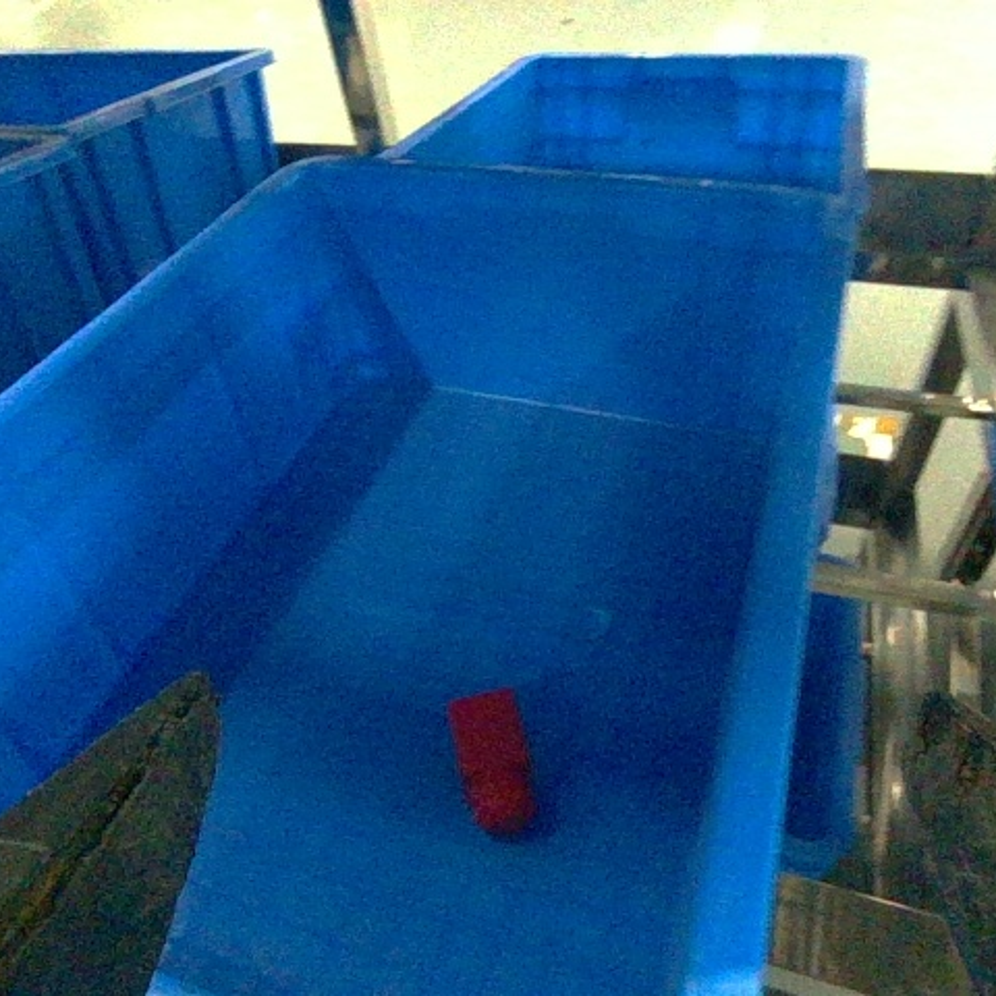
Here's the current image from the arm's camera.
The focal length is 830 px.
Laterally, the red block lies away from the gripper tips by 0.9 centimetres to the left.
From the end effector fingertips to the blue box it is 34.7 centimetres.
The gripper-frame vertical offset from the gripper line to the red block comes out to 19.7 centimetres down.
Projected onto the approach axis, the distance from the fingertips to the red block comes to 18.1 centimetres.
